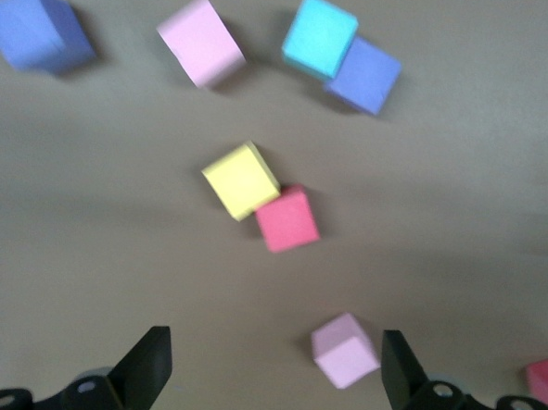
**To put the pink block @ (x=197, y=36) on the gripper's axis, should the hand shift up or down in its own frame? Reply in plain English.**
In the tool frame, pointing straight at the pink block @ (x=197, y=36) requires the gripper to move up.

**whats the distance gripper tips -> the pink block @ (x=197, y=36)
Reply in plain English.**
The gap is 13in.

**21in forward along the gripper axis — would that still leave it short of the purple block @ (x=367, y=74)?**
No

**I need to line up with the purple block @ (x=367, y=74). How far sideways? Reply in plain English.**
For the purple block @ (x=367, y=74): 3in to the right.

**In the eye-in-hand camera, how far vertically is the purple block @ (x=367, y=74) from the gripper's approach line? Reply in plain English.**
Around 7in up, I think.

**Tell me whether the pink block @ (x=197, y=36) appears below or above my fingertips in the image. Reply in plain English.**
The pink block @ (x=197, y=36) appears above the fingertips in the image.

